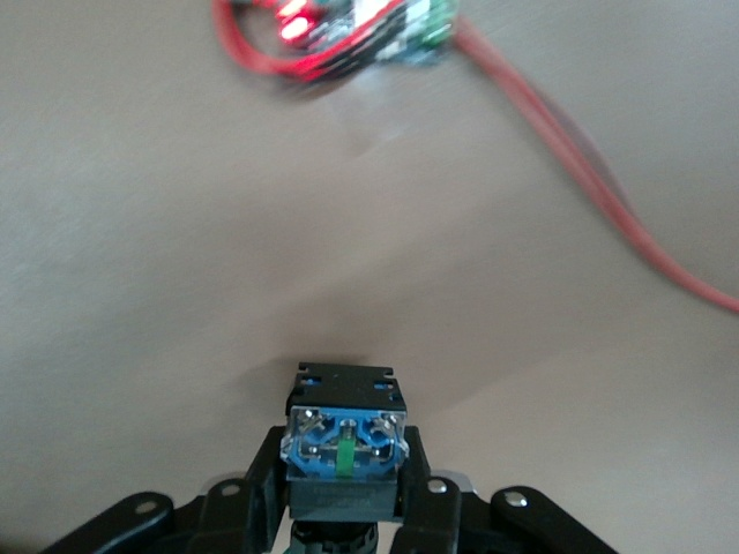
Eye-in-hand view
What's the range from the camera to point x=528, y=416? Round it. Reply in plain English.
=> Around 20 cm.
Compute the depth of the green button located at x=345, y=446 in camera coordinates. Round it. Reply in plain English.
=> Maybe 13 cm.
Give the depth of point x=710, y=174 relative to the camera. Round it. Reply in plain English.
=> The depth is 17 cm.
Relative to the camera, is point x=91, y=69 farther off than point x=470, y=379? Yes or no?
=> No
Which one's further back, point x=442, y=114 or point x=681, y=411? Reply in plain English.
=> Point x=681, y=411 is the farther one.
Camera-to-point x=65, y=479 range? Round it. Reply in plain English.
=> Depth: 17 cm.
